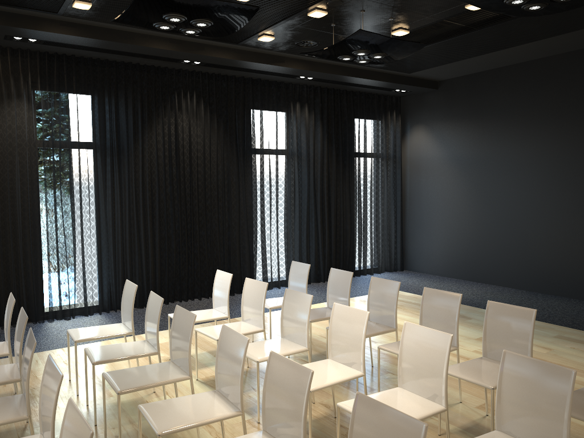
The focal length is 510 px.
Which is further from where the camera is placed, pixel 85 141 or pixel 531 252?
pixel 531 252

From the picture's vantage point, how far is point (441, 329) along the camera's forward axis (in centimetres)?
406

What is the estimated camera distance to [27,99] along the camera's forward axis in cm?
637

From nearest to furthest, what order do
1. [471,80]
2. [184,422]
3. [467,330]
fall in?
[184,422] < [467,330] < [471,80]

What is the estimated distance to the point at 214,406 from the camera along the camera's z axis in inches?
114

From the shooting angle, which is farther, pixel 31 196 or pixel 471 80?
pixel 471 80

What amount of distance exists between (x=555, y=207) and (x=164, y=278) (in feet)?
19.7

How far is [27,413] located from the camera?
2.83 metres

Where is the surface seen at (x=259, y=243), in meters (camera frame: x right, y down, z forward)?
(-0.54, 0.41, 8.33)

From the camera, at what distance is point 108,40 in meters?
6.12

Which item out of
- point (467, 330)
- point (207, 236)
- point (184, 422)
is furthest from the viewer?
point (207, 236)

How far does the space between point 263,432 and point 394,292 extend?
7.30 feet

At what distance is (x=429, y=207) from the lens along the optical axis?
385 inches

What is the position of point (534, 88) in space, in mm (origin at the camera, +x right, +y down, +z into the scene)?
(3801, -2055, 7940)

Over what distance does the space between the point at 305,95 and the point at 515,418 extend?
6941 millimetres

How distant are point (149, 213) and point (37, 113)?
1.89 meters

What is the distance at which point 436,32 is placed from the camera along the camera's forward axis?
651 centimetres

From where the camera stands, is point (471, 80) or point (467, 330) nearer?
point (467, 330)

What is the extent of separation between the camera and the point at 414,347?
10.1 feet

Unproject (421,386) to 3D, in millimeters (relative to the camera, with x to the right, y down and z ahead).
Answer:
(774, 999, 3017)

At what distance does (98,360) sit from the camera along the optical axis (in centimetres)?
371

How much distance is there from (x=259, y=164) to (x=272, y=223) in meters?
1.05

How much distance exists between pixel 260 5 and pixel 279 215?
152 inches
